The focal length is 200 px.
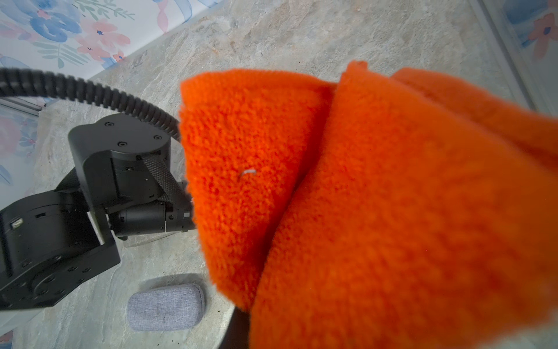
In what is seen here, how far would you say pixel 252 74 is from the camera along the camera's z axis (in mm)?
64

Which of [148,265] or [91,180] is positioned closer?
[91,180]

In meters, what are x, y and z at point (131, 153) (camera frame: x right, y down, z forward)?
(-0.115, -0.017, 0.166)

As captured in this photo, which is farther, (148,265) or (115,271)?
(115,271)

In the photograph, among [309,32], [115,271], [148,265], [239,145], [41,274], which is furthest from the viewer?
[115,271]

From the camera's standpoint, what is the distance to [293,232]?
66mm

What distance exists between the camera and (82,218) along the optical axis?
0.642ft

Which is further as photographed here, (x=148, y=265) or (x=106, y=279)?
(x=106, y=279)

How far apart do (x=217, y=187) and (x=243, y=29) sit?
1.551 ft

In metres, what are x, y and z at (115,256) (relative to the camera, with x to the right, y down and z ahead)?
(-0.158, 0.080, 0.205)

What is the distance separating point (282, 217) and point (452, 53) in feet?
1.263

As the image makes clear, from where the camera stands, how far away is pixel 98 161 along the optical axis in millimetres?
160

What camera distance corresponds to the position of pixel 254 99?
61 millimetres

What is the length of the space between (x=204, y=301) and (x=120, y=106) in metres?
0.346

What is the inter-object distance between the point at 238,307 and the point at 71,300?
2.132 feet

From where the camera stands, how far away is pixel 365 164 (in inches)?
2.37

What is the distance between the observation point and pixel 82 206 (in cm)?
20.3

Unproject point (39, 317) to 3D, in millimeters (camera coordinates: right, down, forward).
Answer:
(-577, 340, 494)

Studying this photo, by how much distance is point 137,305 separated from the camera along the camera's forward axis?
34.9 centimetres

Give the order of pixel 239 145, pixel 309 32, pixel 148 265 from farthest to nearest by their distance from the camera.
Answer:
pixel 148 265 > pixel 309 32 > pixel 239 145

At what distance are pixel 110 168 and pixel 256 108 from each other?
0.171 metres

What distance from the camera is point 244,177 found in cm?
6.1

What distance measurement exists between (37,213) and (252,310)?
23.3 centimetres
